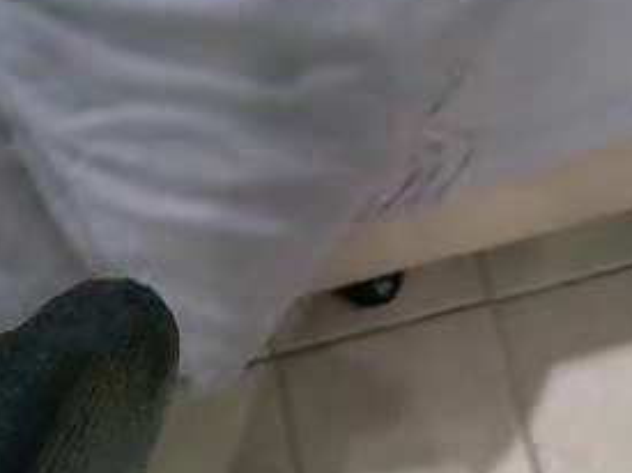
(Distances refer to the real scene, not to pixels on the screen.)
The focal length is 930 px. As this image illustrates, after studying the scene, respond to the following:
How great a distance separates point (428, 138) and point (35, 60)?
0.551ft

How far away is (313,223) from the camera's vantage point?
1.349ft

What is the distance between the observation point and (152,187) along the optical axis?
0.365m

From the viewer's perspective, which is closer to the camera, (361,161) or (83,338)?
(83,338)

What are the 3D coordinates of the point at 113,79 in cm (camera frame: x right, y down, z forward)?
(-7.7, -6.0, 36.8)

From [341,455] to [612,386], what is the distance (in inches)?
8.53

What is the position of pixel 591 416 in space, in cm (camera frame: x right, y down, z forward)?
(21.1, 13.8, 70.0)

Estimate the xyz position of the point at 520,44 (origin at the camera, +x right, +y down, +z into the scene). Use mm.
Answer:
(87, -82, 395)

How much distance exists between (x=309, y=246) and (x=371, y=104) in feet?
0.230

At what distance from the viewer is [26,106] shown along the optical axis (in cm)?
38.0

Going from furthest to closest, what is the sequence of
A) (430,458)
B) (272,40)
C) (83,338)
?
(430,458) → (272,40) → (83,338)

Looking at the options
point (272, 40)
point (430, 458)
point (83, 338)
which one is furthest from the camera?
point (430, 458)

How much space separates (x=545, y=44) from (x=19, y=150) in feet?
0.740

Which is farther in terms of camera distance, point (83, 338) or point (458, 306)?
point (458, 306)

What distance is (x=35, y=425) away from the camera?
0.071 m

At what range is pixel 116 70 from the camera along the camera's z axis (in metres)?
0.367

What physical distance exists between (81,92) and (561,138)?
0.219m

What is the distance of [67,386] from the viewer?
77mm

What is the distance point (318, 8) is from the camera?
0.354 metres

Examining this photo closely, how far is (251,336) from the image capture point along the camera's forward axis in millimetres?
436

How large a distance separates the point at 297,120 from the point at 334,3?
5.0 centimetres

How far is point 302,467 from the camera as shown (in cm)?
73.5

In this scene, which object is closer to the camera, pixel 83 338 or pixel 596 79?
pixel 83 338
